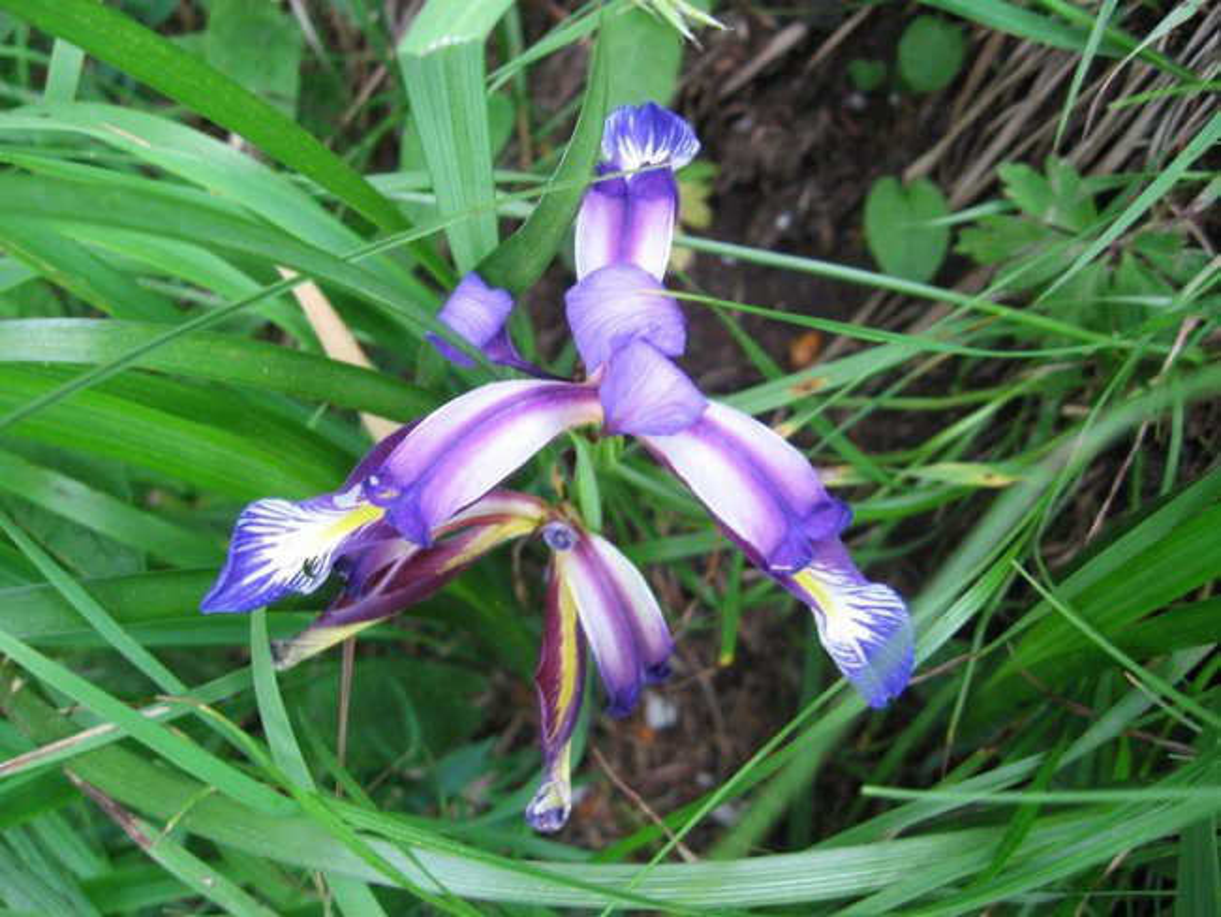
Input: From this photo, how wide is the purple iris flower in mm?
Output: The purple iris flower: about 63 millimeters.
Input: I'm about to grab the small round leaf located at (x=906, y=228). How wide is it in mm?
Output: Best guess: 13 millimeters.
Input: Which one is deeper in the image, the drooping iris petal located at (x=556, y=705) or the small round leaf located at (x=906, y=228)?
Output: The small round leaf sits farther back.
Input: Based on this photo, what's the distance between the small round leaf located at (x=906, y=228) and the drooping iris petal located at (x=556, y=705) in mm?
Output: Looks like 93 millimeters.
